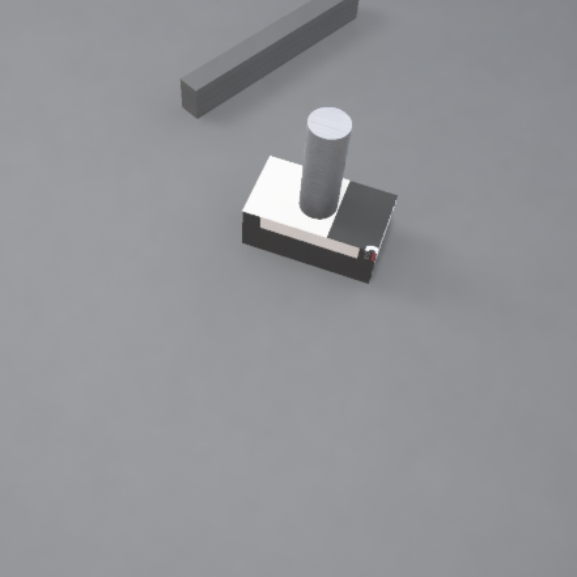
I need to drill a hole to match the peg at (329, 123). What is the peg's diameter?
19 millimetres
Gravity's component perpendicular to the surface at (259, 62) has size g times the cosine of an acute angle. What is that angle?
90°
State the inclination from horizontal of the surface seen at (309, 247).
90°
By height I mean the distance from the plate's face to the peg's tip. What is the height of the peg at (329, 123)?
53 millimetres
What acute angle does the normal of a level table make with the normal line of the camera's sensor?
33°
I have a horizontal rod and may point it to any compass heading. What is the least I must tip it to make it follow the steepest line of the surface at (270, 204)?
0°
